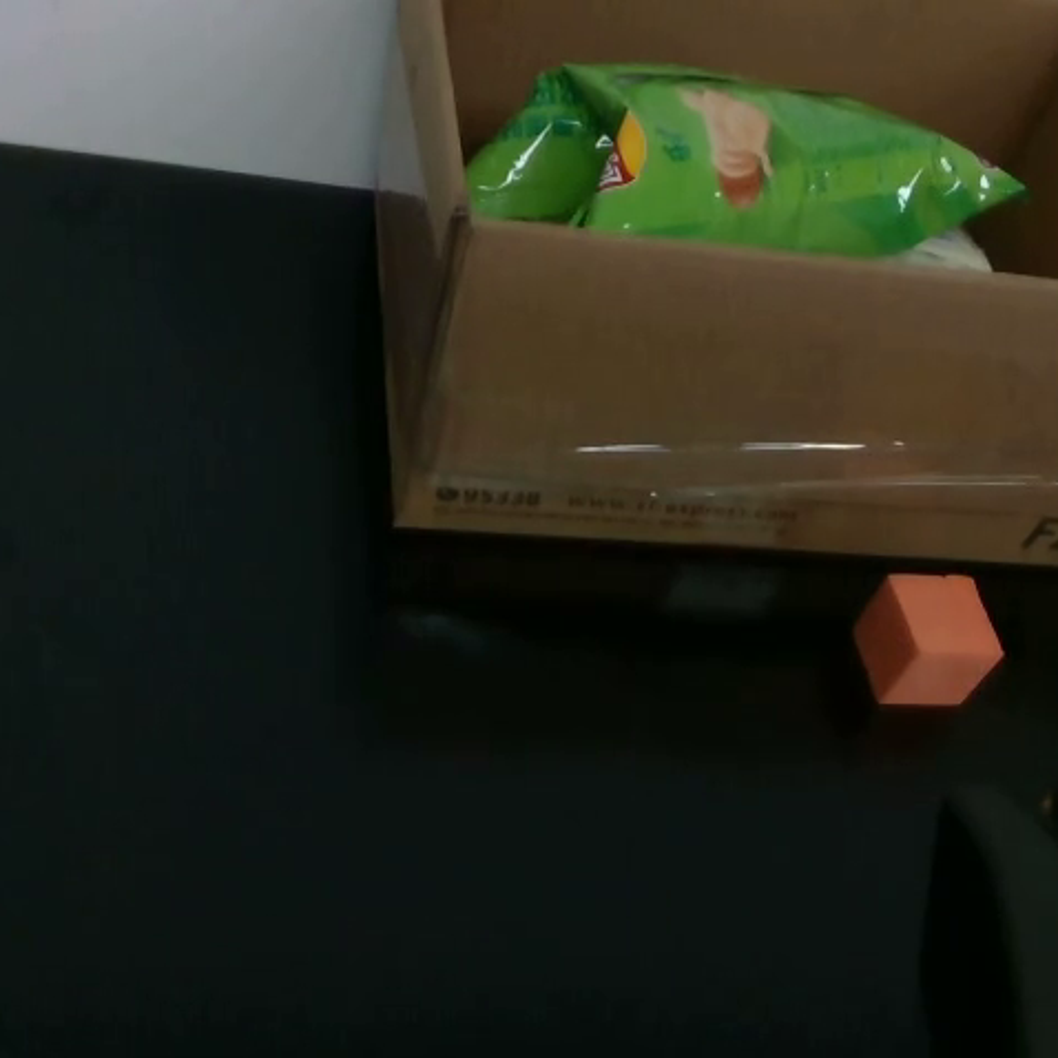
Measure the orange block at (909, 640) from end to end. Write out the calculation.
Real size: about 5.3 cm
Edge pixels: (855, 640), (997, 640)
Apparent size = 997 - 855 = 142 px
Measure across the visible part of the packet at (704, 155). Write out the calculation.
Real size: about 20.8 cm
Edge pixels: (500, 133), (1022, 190)
Apparent size = sqrt((1022 - 500)^2 + (190 - 133)^2) = 525 px
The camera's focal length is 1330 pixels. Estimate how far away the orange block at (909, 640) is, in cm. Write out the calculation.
Depth = focal length * real size / apparent size = 1330 * 5.3 / 142 = 49.6 cm
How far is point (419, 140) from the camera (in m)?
0.489
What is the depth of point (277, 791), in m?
0.439
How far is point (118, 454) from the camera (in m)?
0.518
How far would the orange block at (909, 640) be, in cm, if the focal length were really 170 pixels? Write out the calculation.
Depth = focal length * real size / apparent size = 170 * 5.3 / 142 = 6.3 cm
